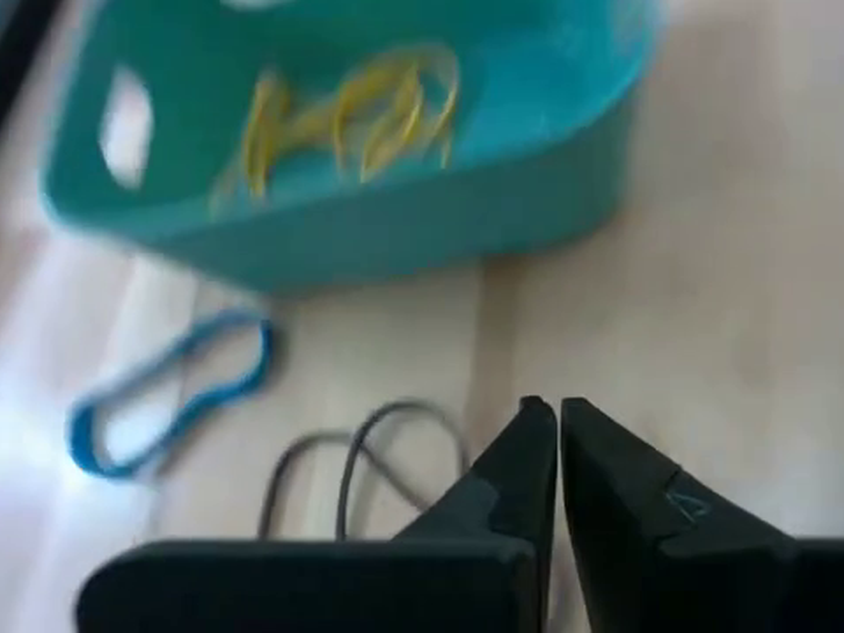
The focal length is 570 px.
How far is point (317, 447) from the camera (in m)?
0.164
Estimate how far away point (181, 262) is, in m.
0.147
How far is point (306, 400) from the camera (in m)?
0.171
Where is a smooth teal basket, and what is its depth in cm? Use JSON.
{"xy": [554, 53], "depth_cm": 18.5}
